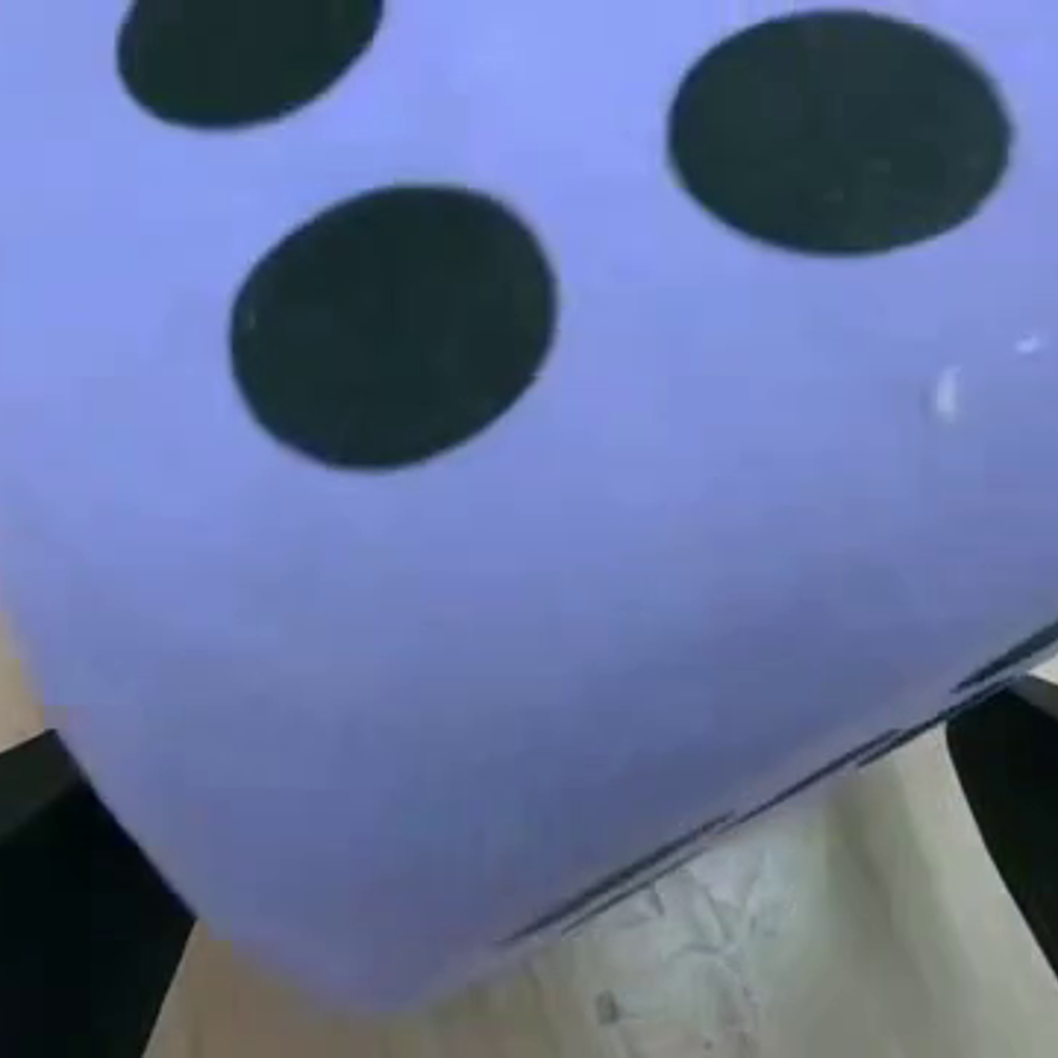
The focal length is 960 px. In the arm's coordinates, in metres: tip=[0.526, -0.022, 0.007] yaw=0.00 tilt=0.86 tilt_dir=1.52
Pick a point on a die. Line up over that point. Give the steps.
Die: at (589, 380)
Where the gripper would land: (607, 695)
Error right in the image ≈ -0.011 m
Error up in the image ≈ -0.004 m
Image right, in the arm's axes = (cos(yaw), sin(yaw)) = (cos(0.00), sin(0.00)) = (1.000, 0.000)
Image up, in the arm's axes = (-sin(yaw), cos(yaw)) = (0.000, 1.000)
Move = error right * image right + error up * image up = -0.011 * (1.000, 0.000) + (-0.004) * (0.000, 1.000) = (-0.011, -0.004) m
New position = tip + move = (0.526, -0.022) + (-0.011, -0.004) = (0.515, -0.026) m
Distance to move = sqrt((-0.011)^2 + (-0.004)^2) = 0.012 m
Lined up to begin with (within 0.02 m)? 0.012 < 0.02, so yes
